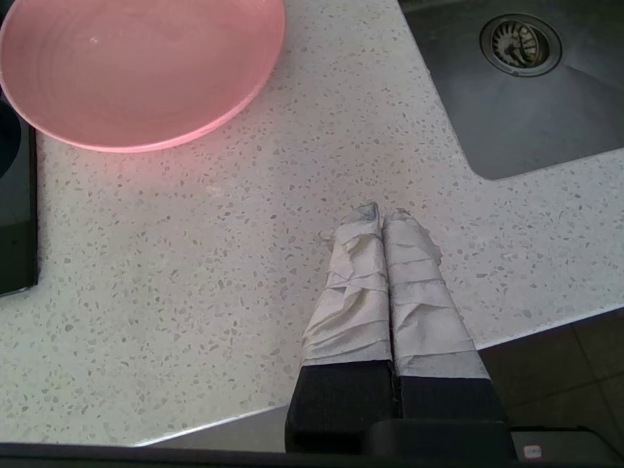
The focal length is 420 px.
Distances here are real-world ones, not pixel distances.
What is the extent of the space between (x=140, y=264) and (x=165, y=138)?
0.085 metres

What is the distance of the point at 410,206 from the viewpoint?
0.276 m

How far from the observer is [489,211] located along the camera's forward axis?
270 mm

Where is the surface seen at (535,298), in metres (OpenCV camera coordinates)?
(0.138, 0.039, 0.251)

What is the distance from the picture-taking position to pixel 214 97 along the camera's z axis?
298mm

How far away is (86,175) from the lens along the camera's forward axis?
30.2 centimetres

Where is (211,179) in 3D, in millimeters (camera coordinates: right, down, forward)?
(-69, -38, 294)

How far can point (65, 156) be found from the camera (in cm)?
30.9

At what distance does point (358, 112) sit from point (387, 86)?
31mm

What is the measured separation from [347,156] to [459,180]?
0.078m

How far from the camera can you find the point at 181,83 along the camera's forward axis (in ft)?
1.023

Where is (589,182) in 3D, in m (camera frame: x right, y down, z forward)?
(0.187, -0.035, 0.270)

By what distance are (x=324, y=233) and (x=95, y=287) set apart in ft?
0.493

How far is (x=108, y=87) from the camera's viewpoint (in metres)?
0.313

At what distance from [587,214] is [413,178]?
116 millimetres

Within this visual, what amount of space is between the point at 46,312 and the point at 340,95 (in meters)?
0.243

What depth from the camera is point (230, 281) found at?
270 millimetres

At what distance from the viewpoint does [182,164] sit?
299 millimetres
